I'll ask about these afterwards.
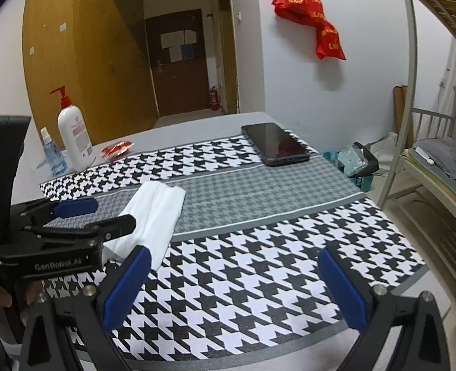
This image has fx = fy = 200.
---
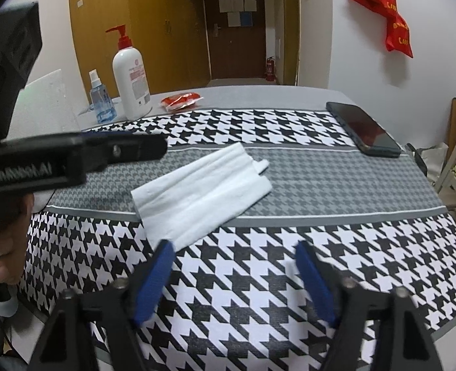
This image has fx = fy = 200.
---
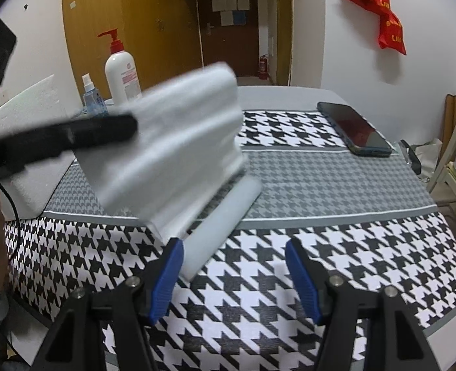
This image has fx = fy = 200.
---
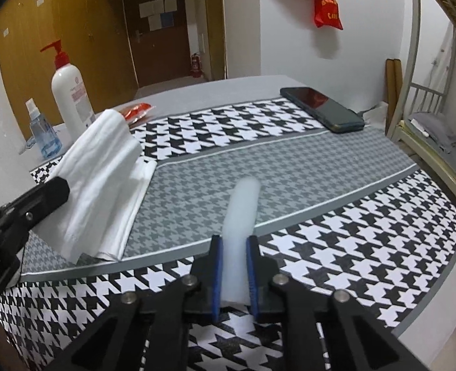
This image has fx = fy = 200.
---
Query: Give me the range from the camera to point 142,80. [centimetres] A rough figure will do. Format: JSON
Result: {"answer_cm": 310}
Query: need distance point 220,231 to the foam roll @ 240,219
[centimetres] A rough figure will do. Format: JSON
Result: {"answer_cm": 2}
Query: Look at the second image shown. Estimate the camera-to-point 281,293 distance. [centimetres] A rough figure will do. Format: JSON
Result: {"answer_cm": 11}
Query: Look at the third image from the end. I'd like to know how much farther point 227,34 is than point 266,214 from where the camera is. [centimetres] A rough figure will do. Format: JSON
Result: {"answer_cm": 267}
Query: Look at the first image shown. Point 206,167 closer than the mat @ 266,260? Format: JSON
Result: {"answer": false}
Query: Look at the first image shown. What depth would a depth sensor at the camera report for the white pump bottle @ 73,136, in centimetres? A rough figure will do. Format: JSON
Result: {"answer_cm": 32}
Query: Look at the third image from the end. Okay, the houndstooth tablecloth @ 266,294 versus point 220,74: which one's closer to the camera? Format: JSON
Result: {"answer": "houndstooth tablecloth @ 266,294"}
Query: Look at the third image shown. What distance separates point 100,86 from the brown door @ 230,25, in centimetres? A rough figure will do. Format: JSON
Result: {"answer_cm": 272}
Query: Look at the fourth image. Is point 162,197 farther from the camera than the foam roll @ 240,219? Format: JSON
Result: {"answer": true}
